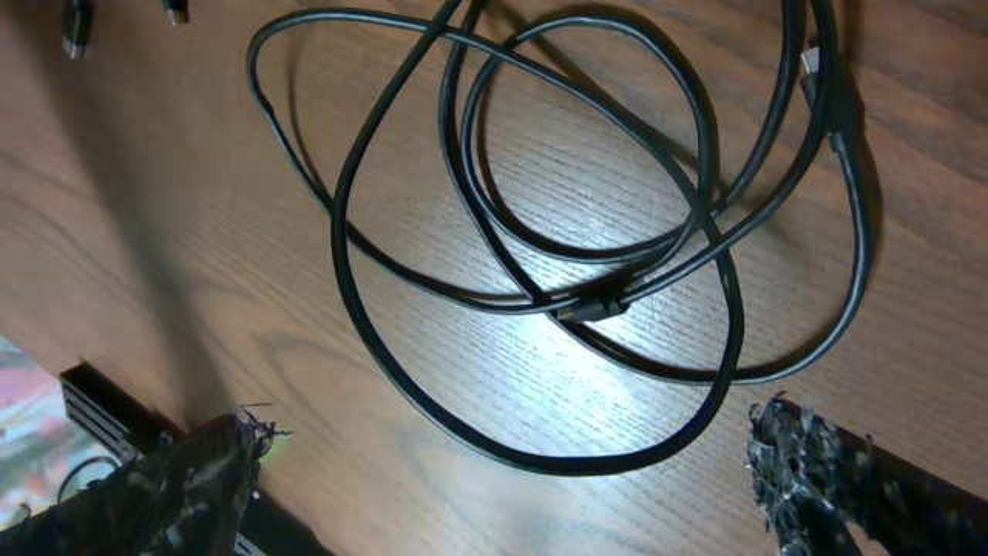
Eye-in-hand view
1. In order to align with the small plug at (x=77, y=31), should the arm translate left or right?
left
2. If the gripper moves 20 centimetres in the direction it points, is it still short of the small plug at (x=77, y=31), or not? Return a boolean.
true
3. Vertical offset of the small plug at (x=77, y=31) w.r.t. gripper axis, end-effector frame. [centimeters] Digits only. Use signs: + is down.
-8.1
